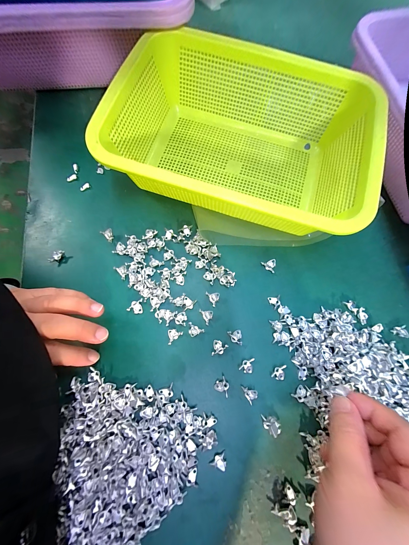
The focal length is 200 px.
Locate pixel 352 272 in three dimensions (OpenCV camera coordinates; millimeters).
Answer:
(173, 0, 238)

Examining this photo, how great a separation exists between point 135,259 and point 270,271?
0.154 meters

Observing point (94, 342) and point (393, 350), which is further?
point (393, 350)

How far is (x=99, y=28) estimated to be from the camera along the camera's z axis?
21.3 centimetres

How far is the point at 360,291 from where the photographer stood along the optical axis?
0.232 meters

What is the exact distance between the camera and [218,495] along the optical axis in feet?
0.589

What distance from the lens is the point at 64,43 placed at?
22.5 cm

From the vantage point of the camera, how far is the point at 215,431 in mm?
192

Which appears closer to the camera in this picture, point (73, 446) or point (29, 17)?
point (73, 446)

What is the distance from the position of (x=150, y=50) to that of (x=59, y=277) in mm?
270

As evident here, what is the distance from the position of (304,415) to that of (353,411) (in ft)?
0.210

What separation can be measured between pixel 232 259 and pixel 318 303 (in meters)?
0.107

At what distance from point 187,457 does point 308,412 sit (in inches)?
4.82

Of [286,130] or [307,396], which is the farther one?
[286,130]

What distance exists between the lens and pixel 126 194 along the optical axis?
25.3 cm

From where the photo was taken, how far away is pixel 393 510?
0.104m

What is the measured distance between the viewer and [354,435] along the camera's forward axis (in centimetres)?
13.3

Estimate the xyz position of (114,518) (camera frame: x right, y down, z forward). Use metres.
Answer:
(-0.076, 0.207, 0.170)

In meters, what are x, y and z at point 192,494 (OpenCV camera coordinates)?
(-0.011, 0.196, 0.179)

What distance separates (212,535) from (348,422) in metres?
0.155

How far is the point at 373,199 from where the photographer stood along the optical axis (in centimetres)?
17.7
